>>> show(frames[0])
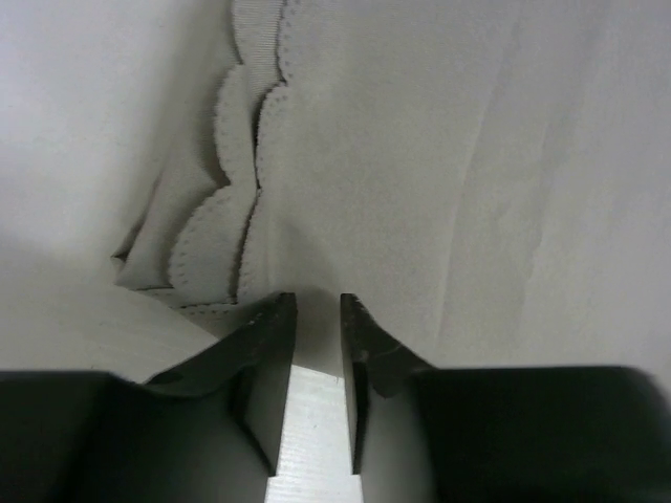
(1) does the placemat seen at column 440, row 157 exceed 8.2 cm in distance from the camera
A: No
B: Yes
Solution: B
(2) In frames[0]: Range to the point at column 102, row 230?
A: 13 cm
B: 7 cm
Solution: A
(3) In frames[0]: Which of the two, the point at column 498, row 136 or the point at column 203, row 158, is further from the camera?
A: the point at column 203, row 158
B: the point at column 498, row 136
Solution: B
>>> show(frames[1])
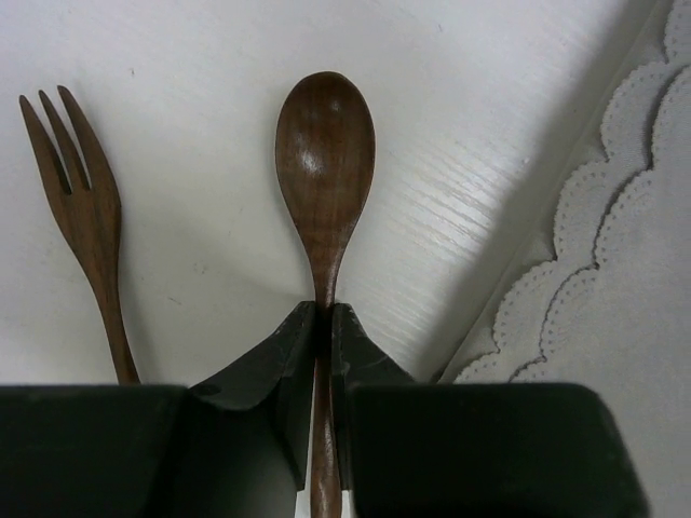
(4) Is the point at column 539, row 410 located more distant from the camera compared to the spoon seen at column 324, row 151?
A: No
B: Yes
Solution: A
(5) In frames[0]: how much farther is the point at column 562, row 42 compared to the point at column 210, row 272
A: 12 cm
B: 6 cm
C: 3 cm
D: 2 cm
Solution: B
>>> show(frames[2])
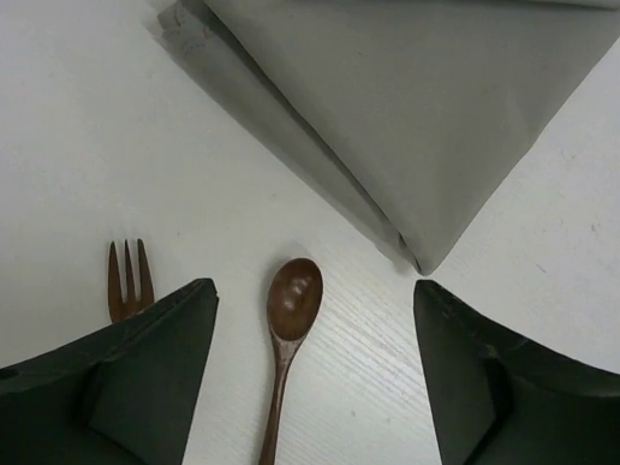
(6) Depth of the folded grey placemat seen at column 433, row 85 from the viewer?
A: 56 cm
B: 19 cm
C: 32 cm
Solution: C
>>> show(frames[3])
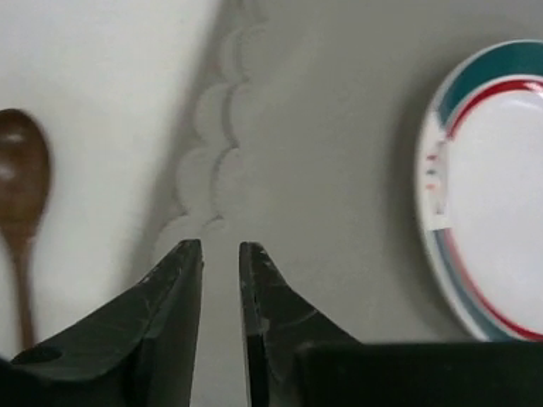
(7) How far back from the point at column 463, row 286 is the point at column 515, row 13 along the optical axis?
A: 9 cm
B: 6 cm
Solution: B
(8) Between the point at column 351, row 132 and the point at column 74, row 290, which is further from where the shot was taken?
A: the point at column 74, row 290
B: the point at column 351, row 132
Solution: B
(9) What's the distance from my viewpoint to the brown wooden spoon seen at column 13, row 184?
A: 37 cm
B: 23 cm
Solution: B
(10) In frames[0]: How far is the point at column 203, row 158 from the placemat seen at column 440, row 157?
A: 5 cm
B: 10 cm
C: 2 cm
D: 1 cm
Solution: B
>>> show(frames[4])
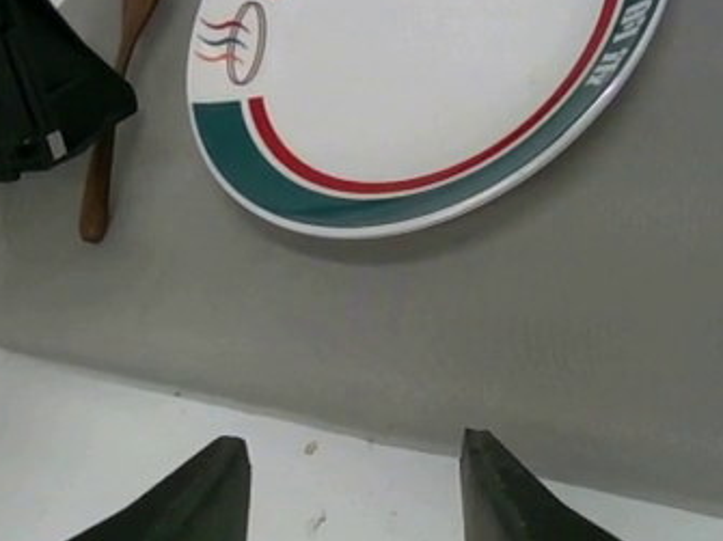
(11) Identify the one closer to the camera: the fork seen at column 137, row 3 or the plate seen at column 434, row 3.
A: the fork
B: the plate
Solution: B
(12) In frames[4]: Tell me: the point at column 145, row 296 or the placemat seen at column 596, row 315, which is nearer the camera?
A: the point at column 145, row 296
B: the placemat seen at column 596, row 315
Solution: B
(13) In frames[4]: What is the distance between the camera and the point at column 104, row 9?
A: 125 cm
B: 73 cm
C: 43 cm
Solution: C
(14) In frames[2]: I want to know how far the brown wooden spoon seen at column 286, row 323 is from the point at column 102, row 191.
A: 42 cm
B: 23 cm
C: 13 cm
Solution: C
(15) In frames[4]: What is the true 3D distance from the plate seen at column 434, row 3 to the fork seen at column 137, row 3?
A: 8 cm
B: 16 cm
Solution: B
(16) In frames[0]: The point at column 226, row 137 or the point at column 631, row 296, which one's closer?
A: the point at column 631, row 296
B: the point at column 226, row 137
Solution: B
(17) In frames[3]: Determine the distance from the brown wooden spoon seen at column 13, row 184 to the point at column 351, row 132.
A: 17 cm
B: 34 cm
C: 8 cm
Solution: A
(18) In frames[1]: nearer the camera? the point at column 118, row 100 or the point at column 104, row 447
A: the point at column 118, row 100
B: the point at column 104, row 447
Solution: B
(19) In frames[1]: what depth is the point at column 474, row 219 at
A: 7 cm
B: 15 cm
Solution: B
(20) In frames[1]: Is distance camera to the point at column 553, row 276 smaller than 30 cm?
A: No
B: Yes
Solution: B
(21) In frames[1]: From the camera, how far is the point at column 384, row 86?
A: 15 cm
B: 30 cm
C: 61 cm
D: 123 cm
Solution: A
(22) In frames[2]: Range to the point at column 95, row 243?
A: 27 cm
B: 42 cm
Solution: A
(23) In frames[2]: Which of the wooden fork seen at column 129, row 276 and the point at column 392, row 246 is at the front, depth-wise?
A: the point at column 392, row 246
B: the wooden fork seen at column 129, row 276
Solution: B
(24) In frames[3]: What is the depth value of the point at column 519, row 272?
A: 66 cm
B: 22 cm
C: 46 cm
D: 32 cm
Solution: D
